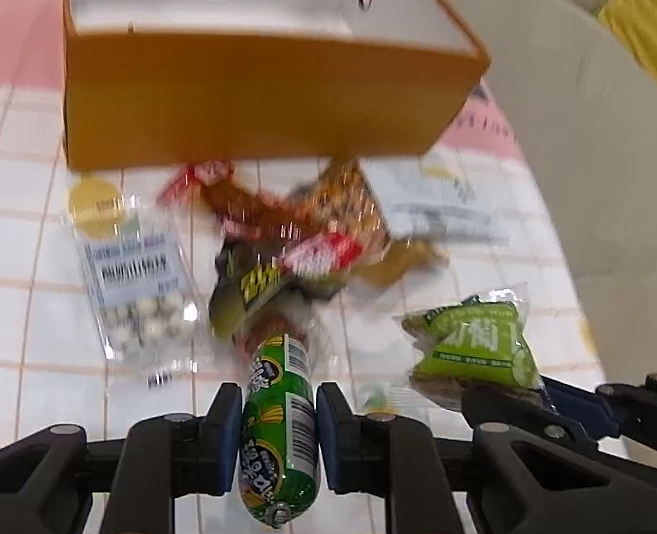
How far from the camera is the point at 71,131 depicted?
0.272 m

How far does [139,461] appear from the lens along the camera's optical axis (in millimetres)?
81

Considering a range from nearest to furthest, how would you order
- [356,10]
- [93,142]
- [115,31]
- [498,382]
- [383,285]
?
[498,382]
[115,31]
[93,142]
[383,285]
[356,10]

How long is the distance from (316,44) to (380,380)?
0.204 m

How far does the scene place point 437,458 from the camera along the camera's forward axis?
8.6cm

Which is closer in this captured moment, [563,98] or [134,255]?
[134,255]

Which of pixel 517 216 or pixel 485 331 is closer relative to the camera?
pixel 485 331

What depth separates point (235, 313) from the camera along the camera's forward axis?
0.858 ft

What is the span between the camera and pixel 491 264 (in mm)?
399

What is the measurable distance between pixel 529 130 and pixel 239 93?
1.250ft

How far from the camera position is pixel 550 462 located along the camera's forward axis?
86mm

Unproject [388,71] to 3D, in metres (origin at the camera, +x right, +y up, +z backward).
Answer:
(0.041, 0.128, -0.325)

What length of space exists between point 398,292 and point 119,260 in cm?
18.3

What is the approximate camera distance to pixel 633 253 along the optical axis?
51.9cm

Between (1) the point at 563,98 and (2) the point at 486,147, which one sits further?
(1) the point at 563,98

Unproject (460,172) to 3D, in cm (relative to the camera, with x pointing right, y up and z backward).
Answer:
(11.8, 8.4, -44.7)

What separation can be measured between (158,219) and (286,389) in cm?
20.8

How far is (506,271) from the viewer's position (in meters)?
0.402

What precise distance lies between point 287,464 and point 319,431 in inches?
0.54

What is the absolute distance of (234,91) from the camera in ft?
0.965

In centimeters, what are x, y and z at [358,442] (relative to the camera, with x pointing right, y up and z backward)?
(0.7, -3.7, -10.5)

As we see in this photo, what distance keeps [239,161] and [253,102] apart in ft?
0.194

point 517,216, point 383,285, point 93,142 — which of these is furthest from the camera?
point 517,216
